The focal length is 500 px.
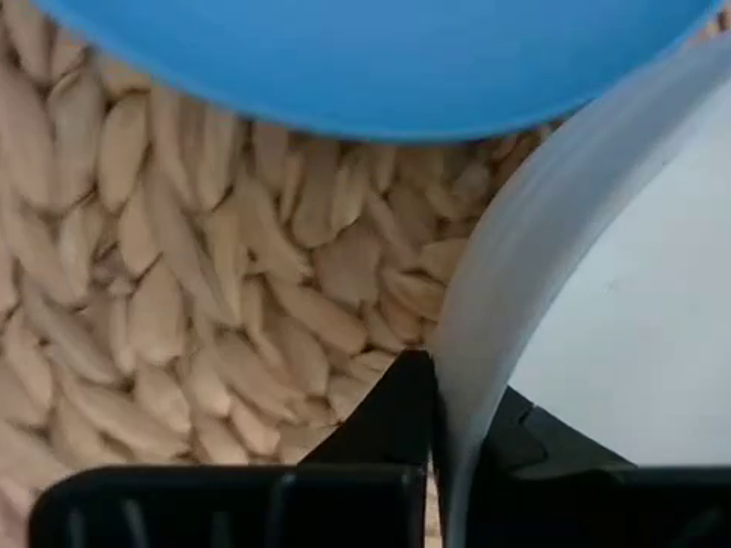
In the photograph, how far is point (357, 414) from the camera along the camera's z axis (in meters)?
0.072

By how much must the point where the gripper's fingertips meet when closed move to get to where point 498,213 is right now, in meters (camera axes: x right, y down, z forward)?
(0.010, -0.031, -0.013)

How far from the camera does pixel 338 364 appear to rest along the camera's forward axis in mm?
140

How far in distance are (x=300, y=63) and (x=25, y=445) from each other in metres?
0.114

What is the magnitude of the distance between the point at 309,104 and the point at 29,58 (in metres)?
0.063

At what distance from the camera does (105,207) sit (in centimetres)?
11.8

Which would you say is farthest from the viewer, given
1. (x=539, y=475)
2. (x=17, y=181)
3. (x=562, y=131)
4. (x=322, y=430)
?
(x=322, y=430)

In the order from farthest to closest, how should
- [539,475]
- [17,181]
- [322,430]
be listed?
[322,430]
[17,181]
[539,475]

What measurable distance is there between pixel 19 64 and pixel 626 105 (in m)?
0.120

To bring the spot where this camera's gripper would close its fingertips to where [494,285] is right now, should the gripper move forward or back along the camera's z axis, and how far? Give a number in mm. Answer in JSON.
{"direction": "back", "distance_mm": 26}

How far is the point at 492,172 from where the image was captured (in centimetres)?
13.7

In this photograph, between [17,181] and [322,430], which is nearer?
[17,181]

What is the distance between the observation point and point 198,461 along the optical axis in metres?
0.138

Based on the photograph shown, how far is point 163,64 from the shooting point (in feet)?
0.273

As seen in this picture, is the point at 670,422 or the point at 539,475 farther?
the point at 670,422

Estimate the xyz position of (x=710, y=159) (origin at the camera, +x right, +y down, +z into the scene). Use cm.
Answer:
(7.6, -2.5, 10.4)

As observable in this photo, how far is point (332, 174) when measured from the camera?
0.127 m

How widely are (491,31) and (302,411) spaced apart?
111 millimetres

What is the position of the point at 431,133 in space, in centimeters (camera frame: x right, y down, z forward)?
(1.3, -2.8, 9.8)

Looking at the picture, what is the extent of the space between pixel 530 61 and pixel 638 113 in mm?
47

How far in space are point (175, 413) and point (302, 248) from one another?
5.5 cm

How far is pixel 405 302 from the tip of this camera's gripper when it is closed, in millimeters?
34

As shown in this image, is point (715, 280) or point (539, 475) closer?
point (539, 475)

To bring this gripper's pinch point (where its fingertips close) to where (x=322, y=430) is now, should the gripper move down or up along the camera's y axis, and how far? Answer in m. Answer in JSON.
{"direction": "down", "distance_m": 0.026}

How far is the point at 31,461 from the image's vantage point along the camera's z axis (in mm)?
127

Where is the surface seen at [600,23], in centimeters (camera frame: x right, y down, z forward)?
(5.6, -6.0, 11.4)

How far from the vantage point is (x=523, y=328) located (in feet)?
0.223
